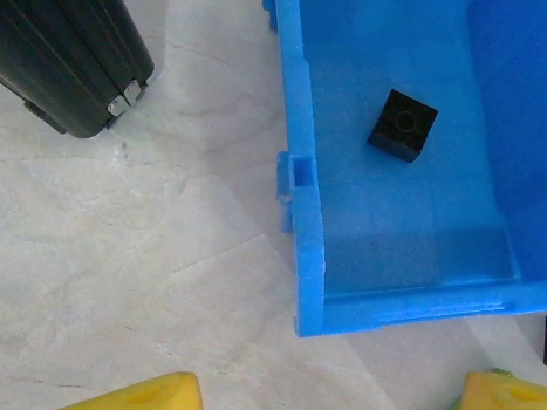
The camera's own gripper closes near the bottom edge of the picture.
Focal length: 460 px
Prompt: How far must the arm move sideways so the gripper is aligned with the black flat case at (53,35)?
Response: Around 114 mm to the left.

Prompt: Along the direction of approach, how far does the black flat case at (53,35) lie ahead of the tips?
Response: That'd be 136 mm.

Prompt: In the gripper's camera frame: up or down to point at the black flat case at (53,35)?
Response: The answer is up.

